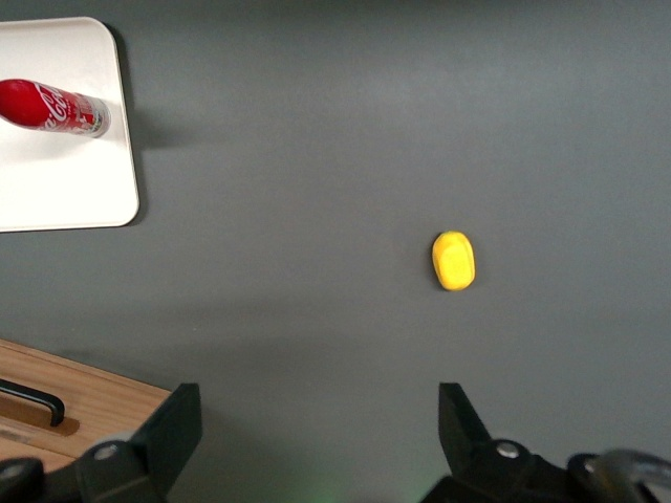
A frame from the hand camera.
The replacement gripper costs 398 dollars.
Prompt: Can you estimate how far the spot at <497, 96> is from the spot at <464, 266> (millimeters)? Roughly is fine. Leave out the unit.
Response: 225

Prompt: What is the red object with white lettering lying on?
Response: A white tray

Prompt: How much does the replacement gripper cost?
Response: The replacement gripper costs 398 dollars.

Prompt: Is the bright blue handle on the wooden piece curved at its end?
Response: The handle is black, not blue, and its end is curved.

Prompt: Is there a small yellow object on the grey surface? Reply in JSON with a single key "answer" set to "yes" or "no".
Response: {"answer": "yes"}

